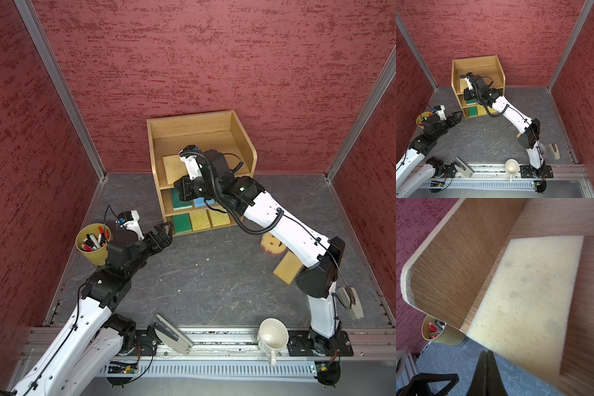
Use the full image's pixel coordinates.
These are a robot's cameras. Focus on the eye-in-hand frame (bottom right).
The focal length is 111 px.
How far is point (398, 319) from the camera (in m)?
0.473
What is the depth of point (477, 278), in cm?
13.8
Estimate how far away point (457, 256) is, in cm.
10.8
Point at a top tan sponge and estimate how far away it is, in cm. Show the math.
Location: (525, 301)
Edge pixels: (511, 362), (534, 237)
Span in the image = √((534 - 511)² + (362 - 237)²) = 127 px
Physical span ≈ 11.5 cm
Distance = focal length × physical span / span in the image = 111 × 11.5 / 127 = 10.1 cm
